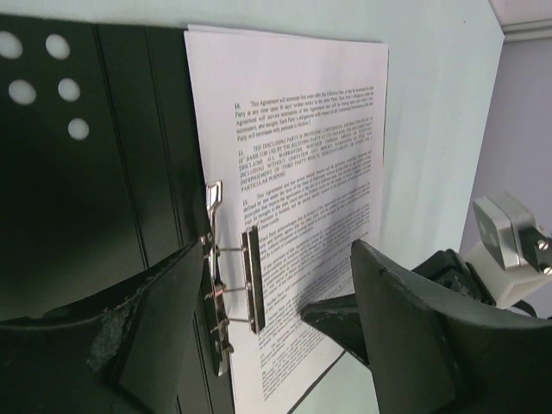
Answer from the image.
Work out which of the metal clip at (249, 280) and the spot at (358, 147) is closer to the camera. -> The metal clip at (249, 280) is nearer the lens.
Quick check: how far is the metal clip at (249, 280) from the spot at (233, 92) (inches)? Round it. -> About 4 in, straight-line.
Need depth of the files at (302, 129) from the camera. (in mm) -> Its depth is about 228 mm.
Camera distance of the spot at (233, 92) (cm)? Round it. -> It's roughly 18 cm from the lens.
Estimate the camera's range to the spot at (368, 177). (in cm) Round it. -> Around 32 cm.
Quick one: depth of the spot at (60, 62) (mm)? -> It's 118 mm away.
